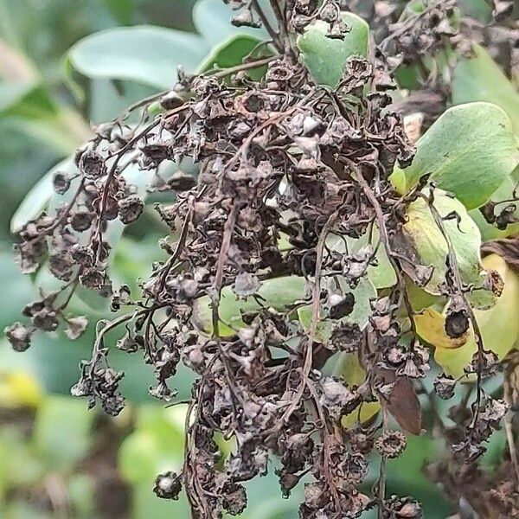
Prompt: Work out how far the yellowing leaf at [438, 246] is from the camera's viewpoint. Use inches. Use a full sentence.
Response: Seen from the camera, the yellowing leaf at [438, 246] lies at a depth of 8.9 in.

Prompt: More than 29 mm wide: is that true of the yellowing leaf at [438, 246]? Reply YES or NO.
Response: NO

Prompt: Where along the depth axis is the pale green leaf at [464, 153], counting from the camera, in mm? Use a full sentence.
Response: From the lens, the pale green leaf at [464, 153] is about 234 mm away.

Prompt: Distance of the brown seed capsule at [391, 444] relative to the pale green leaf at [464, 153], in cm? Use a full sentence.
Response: The vector from the pale green leaf at [464, 153] to the brown seed capsule at [391, 444] has a length of 5.4 cm.

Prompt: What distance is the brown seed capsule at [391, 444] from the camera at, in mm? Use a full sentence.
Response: The brown seed capsule at [391, 444] sits 223 mm from the camera.

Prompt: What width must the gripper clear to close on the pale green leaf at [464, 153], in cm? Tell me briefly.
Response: The pale green leaf at [464, 153] is roughly 1.8 cm across.

